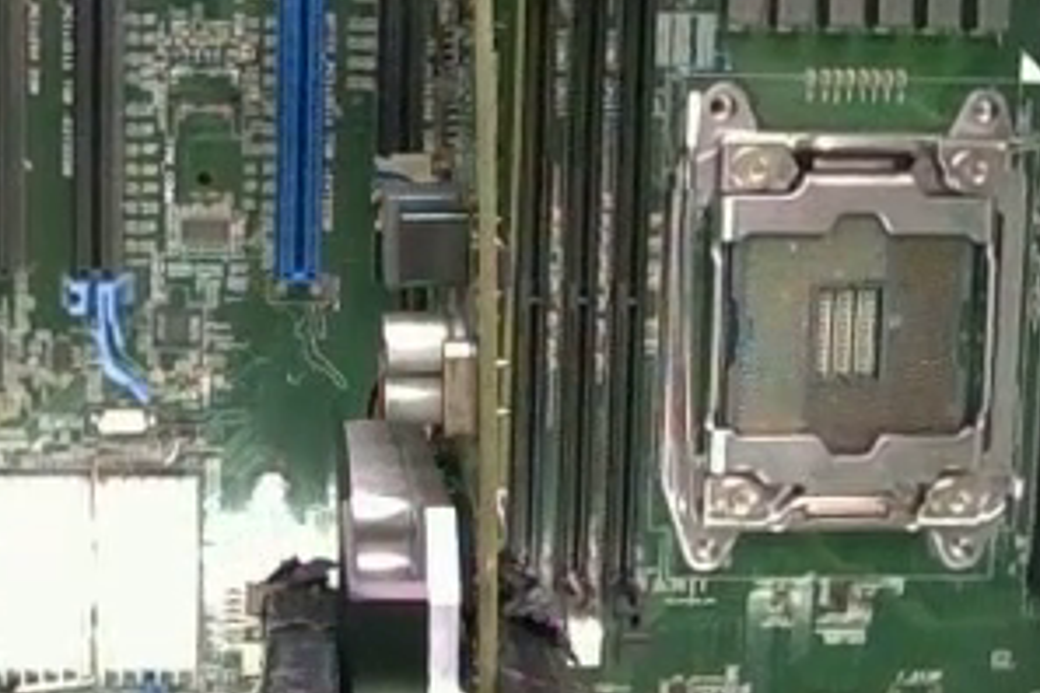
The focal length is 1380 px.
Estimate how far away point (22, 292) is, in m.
0.285
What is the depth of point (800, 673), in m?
0.297
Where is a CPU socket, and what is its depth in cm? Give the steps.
Location: (845, 274)
Edge pixels: (837, 527), (848, 135)
Apparent span = √((848 - 837)² + (527 - 135)²) = 392 px
Physical span ≈ 8.3 cm
Distance = focal length × physical span / apparent span = 1380 × 8.3 / 392 = 29.2 cm
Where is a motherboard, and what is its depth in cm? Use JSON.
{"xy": [89, 110], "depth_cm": 28.1}
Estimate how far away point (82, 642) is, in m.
0.288
